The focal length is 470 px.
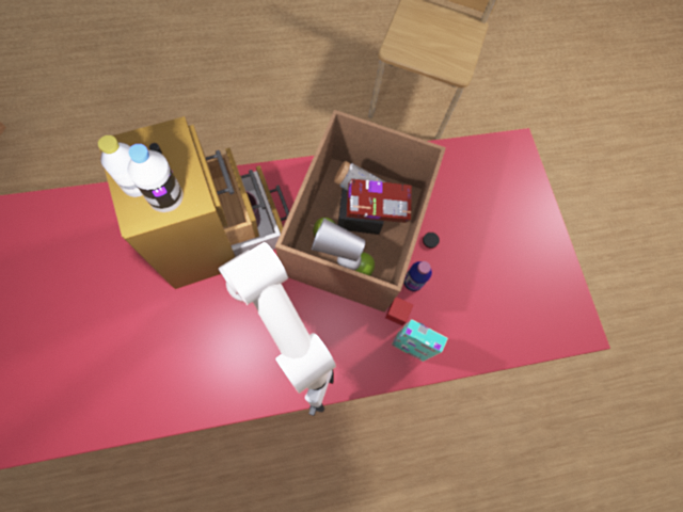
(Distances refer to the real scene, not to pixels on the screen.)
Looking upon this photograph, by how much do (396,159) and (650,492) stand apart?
1.90 metres

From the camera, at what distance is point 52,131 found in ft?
7.83

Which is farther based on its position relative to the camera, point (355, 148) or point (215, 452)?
point (215, 452)

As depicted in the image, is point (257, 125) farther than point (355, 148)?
Yes

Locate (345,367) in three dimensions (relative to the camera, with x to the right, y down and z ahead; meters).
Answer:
(0.010, 0.286, 1.203)

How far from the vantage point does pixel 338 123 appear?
1.23 metres

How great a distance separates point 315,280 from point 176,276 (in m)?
0.34

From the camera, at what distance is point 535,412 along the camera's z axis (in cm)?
210.0

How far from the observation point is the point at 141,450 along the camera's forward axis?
193.4cm

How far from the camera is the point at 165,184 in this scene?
32.87 inches

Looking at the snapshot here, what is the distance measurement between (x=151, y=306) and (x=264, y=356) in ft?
1.06

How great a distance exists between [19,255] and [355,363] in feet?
3.05

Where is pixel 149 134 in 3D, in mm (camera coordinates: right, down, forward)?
(-395, -250, 967)

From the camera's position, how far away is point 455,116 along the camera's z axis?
2.60 metres

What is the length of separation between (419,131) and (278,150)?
775mm

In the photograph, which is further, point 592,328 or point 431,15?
point 431,15

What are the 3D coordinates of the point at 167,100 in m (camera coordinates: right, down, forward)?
(-0.929, -0.827, 2.496)

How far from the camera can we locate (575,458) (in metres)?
2.05

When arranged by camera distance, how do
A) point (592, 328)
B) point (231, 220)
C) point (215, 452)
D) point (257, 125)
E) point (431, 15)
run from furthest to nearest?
point (257, 125), point (431, 15), point (215, 452), point (592, 328), point (231, 220)

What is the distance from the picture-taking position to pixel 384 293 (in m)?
1.11

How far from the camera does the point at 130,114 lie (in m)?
2.45

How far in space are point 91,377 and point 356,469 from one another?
1222mm

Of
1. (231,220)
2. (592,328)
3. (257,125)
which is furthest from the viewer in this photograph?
(257,125)
